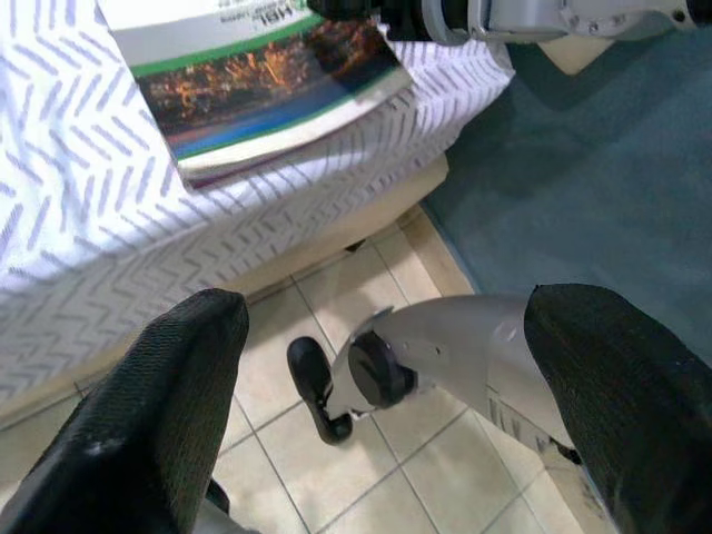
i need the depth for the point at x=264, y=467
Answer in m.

I'd say 0.699 m.

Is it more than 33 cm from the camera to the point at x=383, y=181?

Yes.

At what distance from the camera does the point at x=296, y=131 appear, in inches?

Depth: 14.1 in.

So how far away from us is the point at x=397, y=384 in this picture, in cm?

42.7 cm or so.

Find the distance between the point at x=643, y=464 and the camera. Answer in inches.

Roughly 2.5 in from the viewpoint.

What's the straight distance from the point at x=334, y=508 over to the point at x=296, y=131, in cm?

62.3 cm or so.

